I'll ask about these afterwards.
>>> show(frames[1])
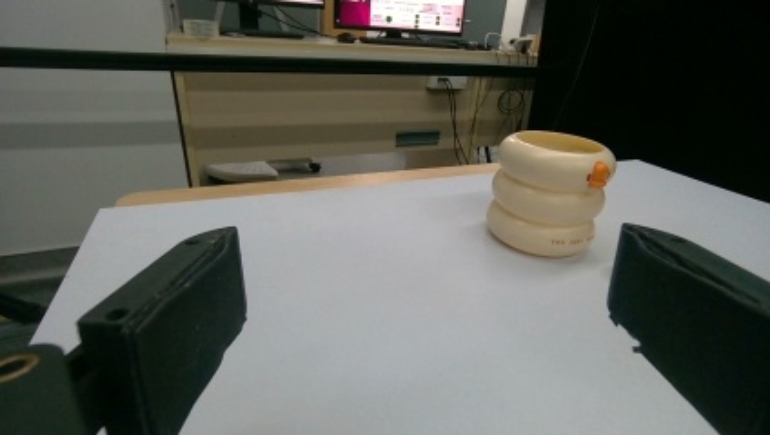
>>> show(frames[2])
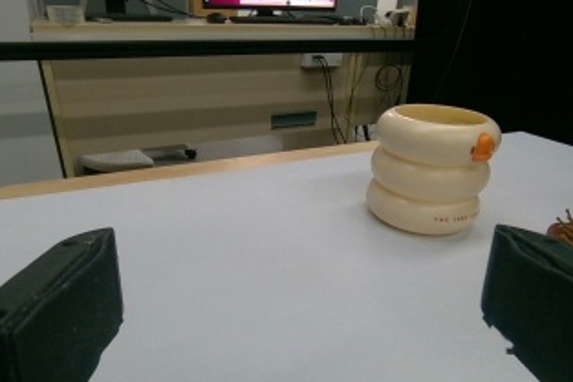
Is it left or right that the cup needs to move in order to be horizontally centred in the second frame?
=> Left
